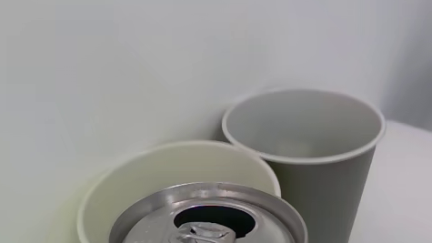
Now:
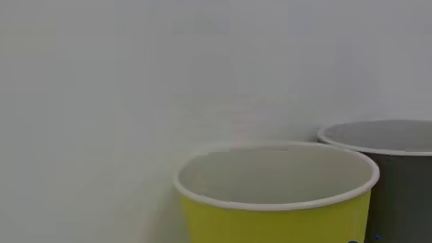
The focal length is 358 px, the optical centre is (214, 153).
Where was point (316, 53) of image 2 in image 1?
[215, 39]
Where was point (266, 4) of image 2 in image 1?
out of view
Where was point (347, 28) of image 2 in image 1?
[246, 5]
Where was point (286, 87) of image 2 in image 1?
[186, 83]
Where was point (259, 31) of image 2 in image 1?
[149, 30]
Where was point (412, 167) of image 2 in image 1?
[309, 172]
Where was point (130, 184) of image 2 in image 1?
[29, 224]
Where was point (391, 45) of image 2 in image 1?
[291, 15]
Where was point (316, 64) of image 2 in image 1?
[215, 51]
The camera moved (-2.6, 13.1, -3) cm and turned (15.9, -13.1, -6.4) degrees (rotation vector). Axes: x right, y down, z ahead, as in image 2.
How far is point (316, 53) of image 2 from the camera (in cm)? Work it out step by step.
Same point in image 1: (215, 39)
Lens distortion: small
With the camera's turn undone = (215, 39) rotated by (-15.9, 13.1, 6.4) degrees = (304, 146)
Shift in y = 146 − 53 = 93 px
Pixels from centre = 146 − 153 = -7 px
Depth = (focal length × move down − pixels from centre × move ahead) / shift = (358 × 13.1 − (-7) × (-3)) / 93 = (4689.8 − 21) / 93 = 4668.8 / 93 = 50.2 cm
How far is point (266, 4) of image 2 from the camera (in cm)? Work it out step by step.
Same point in image 1: out of view, so can't triangulate
Depth by eye ≈ 45.2 cm
